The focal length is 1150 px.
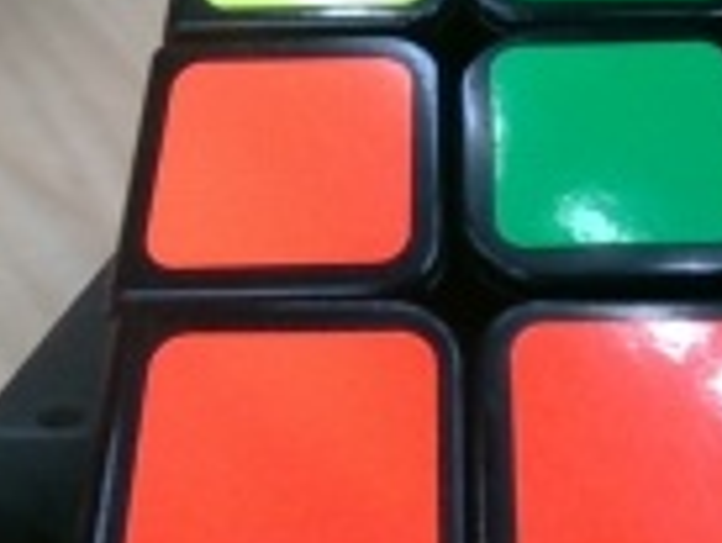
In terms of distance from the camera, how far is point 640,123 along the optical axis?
68 mm

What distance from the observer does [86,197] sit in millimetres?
138

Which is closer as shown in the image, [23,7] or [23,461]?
[23,461]

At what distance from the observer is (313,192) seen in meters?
0.067

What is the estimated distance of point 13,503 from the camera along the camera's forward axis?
0.237 feet

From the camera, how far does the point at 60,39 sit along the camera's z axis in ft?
0.497

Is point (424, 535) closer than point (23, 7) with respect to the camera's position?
Yes

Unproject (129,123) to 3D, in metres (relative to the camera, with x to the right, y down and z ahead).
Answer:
(-0.028, -0.018, 0.143)

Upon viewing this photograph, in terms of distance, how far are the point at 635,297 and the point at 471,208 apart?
0.011m

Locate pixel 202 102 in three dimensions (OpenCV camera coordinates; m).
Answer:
(-0.010, -0.010, 0.072)

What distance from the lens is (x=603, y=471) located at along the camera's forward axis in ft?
0.186

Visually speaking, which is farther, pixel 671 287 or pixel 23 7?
pixel 23 7

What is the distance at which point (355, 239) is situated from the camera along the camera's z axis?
6.6 centimetres

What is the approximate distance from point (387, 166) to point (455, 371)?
1.4 cm

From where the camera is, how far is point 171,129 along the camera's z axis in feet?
0.232

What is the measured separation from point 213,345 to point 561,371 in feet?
0.061

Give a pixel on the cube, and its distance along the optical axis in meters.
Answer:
[619, 213], 0.065 meters

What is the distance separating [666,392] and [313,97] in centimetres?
2.8
